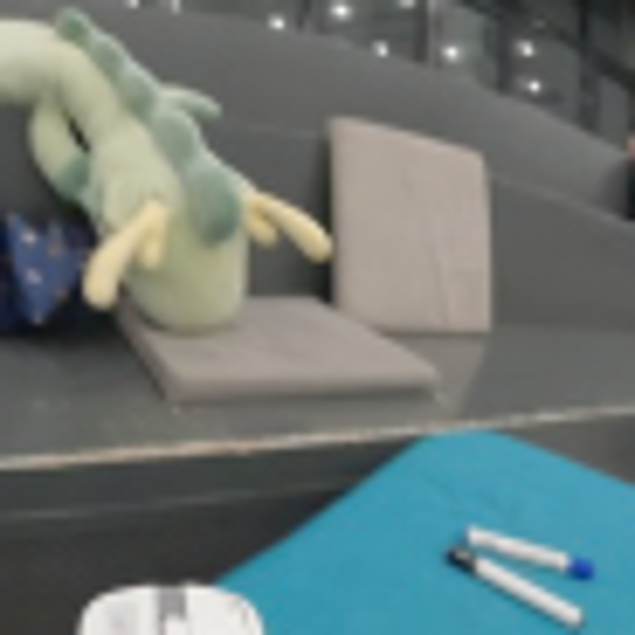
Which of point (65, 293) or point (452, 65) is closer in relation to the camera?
point (65, 293)

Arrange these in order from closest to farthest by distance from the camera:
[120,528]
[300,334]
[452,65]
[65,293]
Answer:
[120,528] → [65,293] → [300,334] → [452,65]

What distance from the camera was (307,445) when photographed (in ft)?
2.337

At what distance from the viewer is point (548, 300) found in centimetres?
181.2

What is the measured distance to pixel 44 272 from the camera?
2.832 feet

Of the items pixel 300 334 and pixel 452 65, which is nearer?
pixel 300 334

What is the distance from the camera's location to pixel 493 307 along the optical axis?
5.468 feet

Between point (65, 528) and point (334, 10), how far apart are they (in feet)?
9.478

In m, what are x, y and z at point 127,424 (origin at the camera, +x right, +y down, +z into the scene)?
(-0.220, 0.123, 0.673)

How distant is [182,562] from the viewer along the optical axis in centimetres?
66.1

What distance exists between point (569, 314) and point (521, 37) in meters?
2.435

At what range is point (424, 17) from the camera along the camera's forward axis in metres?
3.072

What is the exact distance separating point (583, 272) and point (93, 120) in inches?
62.69

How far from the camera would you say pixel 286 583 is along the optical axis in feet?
1.436

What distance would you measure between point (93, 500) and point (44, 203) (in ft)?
2.103

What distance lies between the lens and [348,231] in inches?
50.71

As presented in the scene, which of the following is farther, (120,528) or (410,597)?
(120,528)

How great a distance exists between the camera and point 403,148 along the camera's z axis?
4.453ft

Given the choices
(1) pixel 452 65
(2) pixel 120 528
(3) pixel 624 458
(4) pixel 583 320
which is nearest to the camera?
(2) pixel 120 528

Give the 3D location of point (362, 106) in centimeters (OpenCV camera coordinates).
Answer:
(17.8, -71.6, 197.2)

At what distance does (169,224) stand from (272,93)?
1.113 meters

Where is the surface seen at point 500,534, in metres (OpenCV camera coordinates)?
(0.191, 0.205, 0.559)

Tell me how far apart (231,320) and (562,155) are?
2.201 meters
